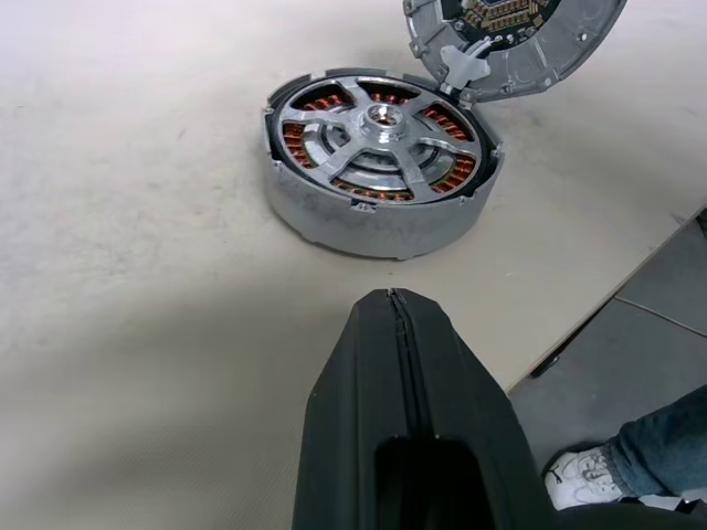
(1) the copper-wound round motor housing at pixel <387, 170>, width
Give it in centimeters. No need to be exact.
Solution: It's about 8cm across.
